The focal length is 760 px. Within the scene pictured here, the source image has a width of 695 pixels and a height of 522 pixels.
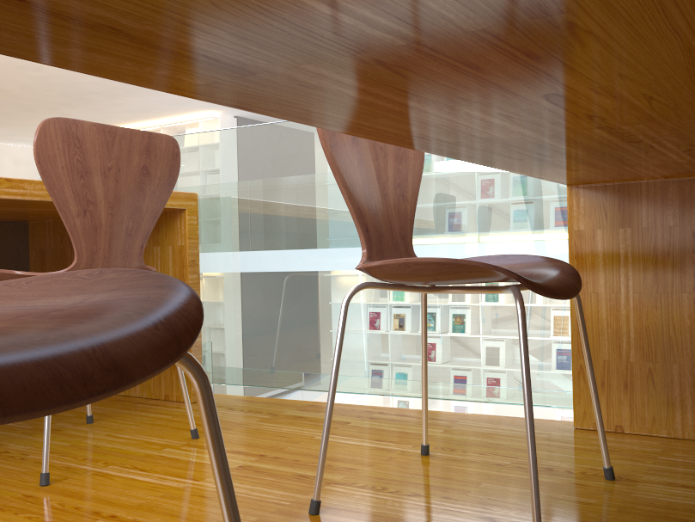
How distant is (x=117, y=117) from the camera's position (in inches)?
391

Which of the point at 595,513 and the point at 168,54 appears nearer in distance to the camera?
the point at 168,54

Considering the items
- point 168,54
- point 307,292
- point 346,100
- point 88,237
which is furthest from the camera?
point 307,292

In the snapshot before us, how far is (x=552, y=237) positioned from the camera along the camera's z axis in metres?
1.84

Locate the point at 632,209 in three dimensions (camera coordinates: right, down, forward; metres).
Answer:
(0.62, -0.11, 1.70)

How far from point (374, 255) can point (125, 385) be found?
90cm

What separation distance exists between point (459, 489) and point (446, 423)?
0.52 m

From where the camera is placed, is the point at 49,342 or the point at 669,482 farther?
the point at 669,482

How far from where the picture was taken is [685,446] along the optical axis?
1597 mm

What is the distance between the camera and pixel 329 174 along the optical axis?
2105 millimetres

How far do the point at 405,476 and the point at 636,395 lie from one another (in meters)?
0.61

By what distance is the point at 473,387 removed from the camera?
76.1 inches

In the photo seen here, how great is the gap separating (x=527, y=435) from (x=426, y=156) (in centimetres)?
105

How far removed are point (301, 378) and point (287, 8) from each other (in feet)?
5.83

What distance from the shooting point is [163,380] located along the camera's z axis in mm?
2222

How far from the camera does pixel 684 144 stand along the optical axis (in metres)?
1.13

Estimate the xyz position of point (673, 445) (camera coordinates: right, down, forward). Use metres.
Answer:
(0.67, 0.38, 1.60)

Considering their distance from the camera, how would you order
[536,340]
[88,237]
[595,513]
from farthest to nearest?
[536,340] → [88,237] → [595,513]

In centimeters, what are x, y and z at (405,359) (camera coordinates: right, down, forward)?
(15, 26, 201)

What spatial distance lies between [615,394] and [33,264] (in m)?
1.86

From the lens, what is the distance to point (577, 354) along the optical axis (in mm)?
1764

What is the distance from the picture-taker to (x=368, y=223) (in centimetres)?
131

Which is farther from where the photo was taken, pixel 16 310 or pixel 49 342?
pixel 16 310
